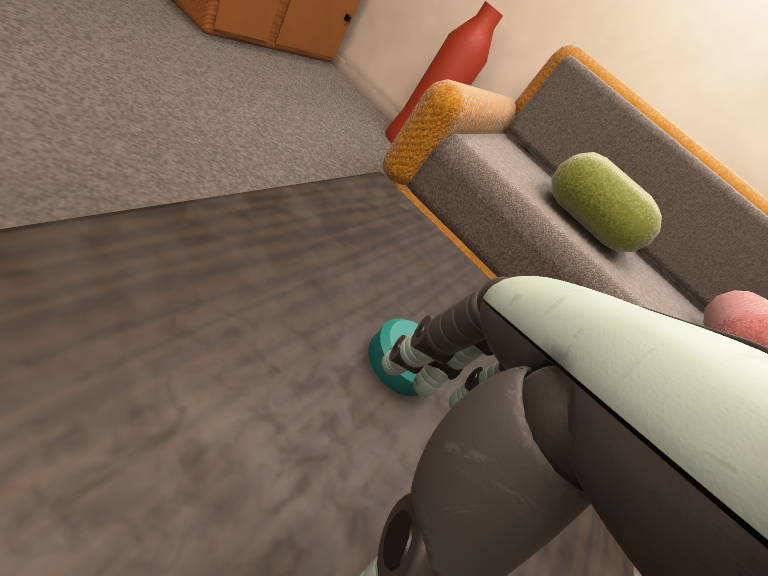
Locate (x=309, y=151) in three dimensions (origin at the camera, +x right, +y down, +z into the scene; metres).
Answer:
(-0.342, -0.626, 1.766)

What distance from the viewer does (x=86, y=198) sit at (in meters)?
0.979

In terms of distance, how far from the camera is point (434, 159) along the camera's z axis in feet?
4.990

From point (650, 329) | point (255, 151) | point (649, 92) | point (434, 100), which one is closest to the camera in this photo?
point (650, 329)

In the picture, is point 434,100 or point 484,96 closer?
point 434,100

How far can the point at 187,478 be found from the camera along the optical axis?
282 mm

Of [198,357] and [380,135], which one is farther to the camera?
[380,135]

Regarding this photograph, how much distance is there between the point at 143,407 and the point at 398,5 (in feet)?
9.415

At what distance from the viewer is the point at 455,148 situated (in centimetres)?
149.4

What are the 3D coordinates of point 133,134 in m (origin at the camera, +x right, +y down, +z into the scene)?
(-0.793, -0.486, 1.220)

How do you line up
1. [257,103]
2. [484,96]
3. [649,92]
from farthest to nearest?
1. [649,92]
2. [257,103]
3. [484,96]

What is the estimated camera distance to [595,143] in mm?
1829

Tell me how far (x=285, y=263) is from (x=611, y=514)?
0.458 metres

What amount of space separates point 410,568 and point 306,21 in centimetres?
281.9

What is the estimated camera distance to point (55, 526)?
0.759 ft

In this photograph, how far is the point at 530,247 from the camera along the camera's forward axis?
4.710ft

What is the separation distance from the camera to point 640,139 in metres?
1.736

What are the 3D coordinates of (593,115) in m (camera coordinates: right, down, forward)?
(0.978, -0.805, 1.798)

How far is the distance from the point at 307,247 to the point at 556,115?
1825 mm

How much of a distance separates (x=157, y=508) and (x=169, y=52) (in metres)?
1.979

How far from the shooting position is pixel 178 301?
14.53 inches

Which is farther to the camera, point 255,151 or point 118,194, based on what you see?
point 255,151

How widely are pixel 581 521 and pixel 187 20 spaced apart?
2.545 meters
